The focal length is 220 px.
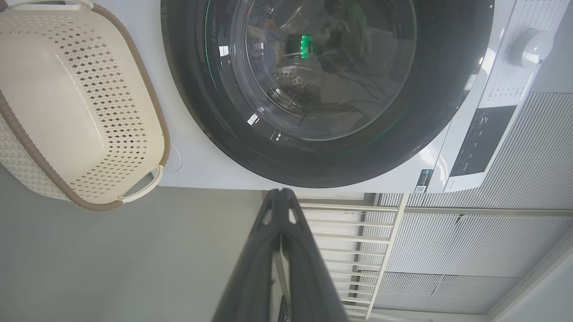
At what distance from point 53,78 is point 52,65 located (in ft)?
0.068

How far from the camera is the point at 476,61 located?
27.3 cm

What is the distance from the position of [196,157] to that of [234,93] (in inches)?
7.82

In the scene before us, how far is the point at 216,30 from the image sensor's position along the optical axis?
33.4 centimetres

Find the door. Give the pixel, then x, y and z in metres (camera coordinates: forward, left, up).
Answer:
(322, 89), at (0.410, -0.067, 0.126)

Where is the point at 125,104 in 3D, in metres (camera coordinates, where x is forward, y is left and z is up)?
(0.430, 0.323, 0.106)

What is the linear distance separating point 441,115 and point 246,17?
34.4 centimetres

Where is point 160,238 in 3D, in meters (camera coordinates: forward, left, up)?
(0.610, 0.357, -0.229)

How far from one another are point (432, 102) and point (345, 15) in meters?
0.191

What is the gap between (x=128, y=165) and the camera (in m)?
0.437

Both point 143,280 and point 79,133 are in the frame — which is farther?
point 143,280

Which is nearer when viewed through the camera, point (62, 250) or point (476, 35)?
point (476, 35)

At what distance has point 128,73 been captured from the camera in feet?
1.309

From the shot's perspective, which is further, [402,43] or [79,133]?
[79,133]

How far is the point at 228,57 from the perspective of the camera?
0.371m

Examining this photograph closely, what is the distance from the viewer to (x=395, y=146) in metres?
0.378

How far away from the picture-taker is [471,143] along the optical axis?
0.405m

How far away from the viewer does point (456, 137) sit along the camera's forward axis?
15.63 inches
